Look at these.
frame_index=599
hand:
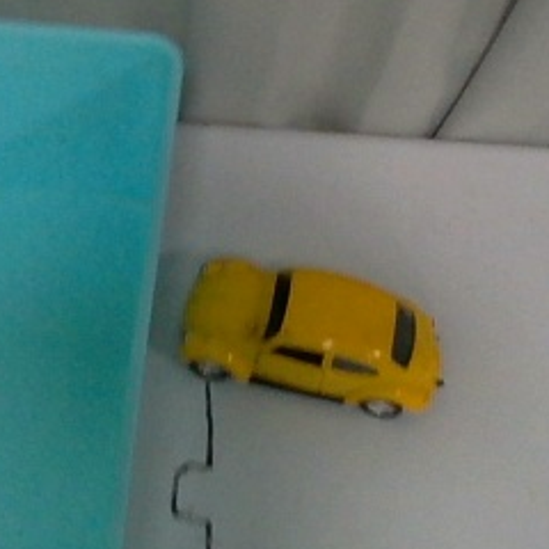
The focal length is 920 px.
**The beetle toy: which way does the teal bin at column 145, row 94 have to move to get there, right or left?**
Right.

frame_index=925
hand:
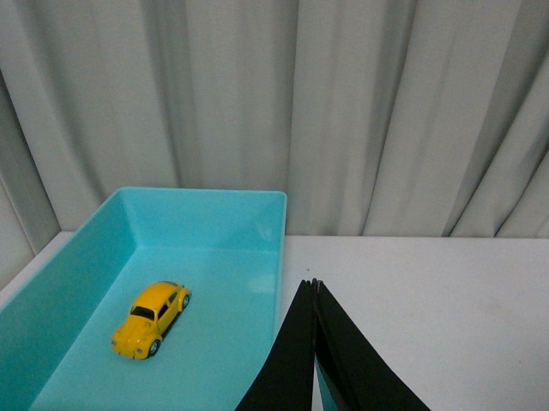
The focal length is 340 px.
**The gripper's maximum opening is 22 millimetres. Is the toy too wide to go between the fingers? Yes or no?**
Yes.

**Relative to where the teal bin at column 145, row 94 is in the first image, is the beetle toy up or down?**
Down.

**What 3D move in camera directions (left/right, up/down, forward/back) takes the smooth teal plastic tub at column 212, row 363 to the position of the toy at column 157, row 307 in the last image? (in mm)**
63 millimetres left, 56 millimetres up and 14 millimetres forward.

